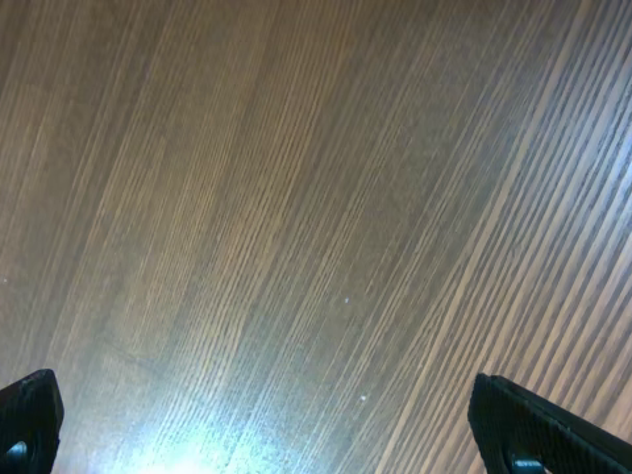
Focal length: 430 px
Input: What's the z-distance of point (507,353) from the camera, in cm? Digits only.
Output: 27.7
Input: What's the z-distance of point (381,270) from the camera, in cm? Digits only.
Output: 28.6
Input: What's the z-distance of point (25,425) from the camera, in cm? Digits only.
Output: 7.5
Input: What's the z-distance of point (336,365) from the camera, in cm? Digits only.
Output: 29.3
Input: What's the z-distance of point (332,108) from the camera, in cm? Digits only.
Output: 28.6
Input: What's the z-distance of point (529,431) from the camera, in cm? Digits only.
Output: 7.9
